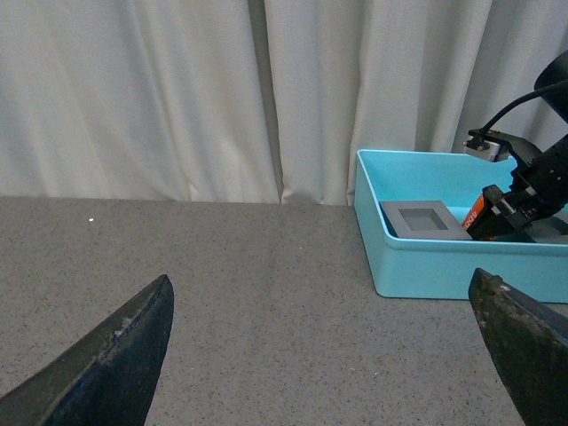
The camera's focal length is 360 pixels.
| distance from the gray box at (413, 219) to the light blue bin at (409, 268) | 3.3 in |
